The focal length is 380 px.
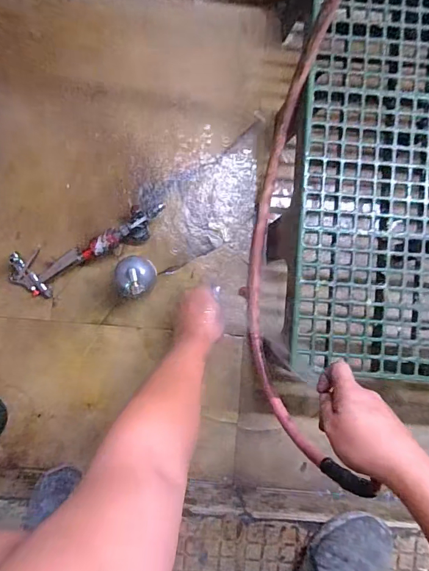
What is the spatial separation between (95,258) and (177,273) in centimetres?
14.9

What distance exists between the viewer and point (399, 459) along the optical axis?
37.4 cm

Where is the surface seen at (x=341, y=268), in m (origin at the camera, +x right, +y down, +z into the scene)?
(0.175, -0.024, 0.571)

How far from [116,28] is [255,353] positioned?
0.631 m

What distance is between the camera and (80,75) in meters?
0.672

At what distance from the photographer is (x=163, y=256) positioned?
680 millimetres

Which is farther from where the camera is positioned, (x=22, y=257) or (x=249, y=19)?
(x=249, y=19)

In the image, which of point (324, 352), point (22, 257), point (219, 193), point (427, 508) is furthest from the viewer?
point (219, 193)

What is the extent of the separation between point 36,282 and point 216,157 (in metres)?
0.392

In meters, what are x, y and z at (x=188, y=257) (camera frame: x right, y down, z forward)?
(-0.051, -0.050, 0.688)

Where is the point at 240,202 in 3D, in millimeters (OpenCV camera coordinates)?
(42, -151, 709)

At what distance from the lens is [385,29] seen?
0.598m

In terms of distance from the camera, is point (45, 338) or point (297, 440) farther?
point (45, 338)

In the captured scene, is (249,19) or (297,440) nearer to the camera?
(297,440)

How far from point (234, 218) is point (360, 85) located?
0.268 m

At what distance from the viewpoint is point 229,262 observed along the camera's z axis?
0.699 m

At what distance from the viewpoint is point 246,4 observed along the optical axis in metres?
0.723

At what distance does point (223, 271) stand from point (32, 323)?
35.5 cm

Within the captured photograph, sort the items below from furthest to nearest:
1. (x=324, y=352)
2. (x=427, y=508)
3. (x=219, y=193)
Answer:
(x=219, y=193), (x=324, y=352), (x=427, y=508)

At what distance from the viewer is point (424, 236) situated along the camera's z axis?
1.945 ft

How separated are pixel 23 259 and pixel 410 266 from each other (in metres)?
0.616

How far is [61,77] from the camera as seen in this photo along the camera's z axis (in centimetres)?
66.8

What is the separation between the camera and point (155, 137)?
2.237 feet
